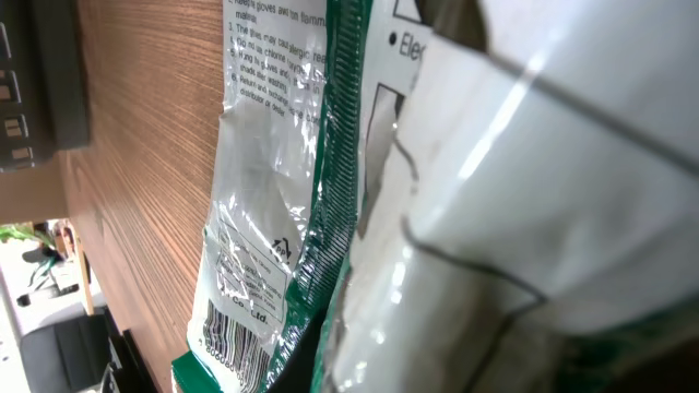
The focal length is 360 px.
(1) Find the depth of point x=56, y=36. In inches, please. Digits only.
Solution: 11.7
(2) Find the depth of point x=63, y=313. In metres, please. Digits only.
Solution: 2.098
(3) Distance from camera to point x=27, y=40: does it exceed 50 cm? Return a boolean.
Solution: False
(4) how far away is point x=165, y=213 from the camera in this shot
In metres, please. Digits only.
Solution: 0.216
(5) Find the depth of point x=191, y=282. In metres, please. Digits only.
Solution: 0.202
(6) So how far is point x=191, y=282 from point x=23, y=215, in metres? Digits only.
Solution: 0.656
